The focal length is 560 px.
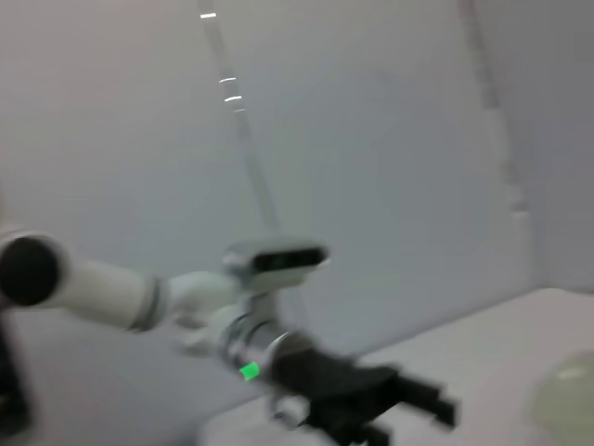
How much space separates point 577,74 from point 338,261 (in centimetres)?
43.2

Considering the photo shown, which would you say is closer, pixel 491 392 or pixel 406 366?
pixel 491 392

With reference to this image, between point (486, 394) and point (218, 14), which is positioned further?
point (218, 14)

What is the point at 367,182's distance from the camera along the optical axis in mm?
911

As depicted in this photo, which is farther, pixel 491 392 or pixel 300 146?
pixel 300 146

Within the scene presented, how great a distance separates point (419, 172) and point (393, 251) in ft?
0.446

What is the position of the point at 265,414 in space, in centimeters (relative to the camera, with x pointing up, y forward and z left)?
(-26.9, 79.9, 5.3)

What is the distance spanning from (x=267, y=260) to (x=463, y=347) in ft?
1.313

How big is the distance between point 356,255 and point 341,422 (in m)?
0.500

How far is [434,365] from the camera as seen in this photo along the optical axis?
77.7 centimetres

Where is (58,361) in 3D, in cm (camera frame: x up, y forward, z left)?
(-20.1, 82.9, 35.8)

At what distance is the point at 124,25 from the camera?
0.840 meters

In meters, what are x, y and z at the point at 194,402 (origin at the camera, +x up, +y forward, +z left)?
(-0.272, 0.863, 0.166)

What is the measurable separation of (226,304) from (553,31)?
58.4cm

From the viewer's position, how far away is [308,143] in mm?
894

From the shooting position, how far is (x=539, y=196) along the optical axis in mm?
915

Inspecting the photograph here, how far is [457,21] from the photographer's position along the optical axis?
0.917 metres

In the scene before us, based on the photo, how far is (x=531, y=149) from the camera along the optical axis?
89.7cm

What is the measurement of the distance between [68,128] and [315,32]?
40.2 centimetres

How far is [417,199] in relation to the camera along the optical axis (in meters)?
0.924

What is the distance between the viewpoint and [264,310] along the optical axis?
55.5cm
